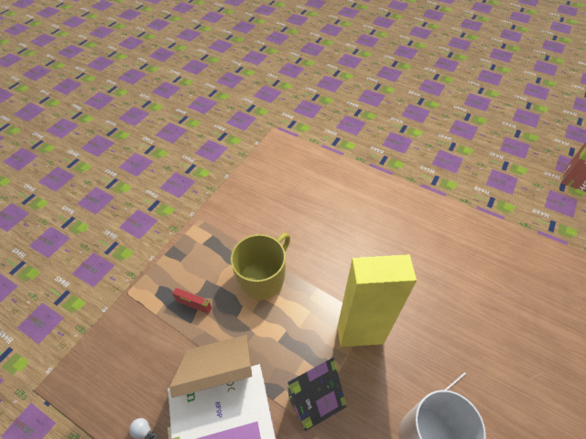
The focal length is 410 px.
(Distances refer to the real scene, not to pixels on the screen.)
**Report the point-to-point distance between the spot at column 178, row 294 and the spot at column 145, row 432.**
8.3 in

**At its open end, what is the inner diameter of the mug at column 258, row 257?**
3.4 in

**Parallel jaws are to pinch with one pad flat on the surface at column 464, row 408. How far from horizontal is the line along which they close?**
0 deg

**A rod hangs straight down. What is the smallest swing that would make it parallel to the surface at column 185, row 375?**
33 deg

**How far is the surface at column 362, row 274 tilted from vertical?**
90 deg

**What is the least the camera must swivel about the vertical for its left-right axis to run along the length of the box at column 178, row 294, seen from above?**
22 deg

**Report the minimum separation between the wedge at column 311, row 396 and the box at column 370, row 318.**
2.0 in

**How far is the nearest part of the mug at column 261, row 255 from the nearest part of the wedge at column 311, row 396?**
6.3 in

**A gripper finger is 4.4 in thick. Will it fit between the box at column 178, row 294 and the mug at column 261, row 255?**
no

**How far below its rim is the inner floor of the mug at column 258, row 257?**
3.1 in

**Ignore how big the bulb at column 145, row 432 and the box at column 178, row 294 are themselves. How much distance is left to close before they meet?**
7.3 in

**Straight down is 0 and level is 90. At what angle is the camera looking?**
36 deg

